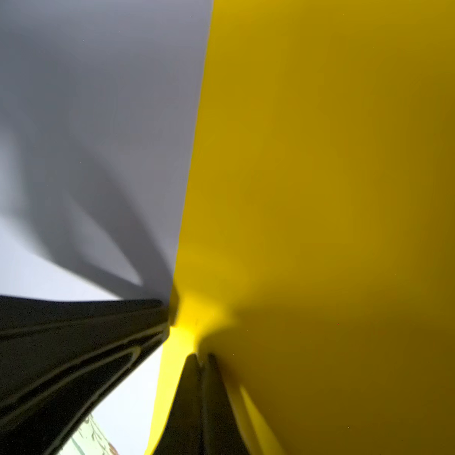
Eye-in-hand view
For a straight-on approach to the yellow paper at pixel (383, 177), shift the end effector 35 millimetres to the right and 73 millimetres up.
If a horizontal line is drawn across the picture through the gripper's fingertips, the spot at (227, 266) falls above it.
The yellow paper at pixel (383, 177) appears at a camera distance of 51 millimetres.
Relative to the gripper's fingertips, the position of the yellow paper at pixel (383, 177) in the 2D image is higher.
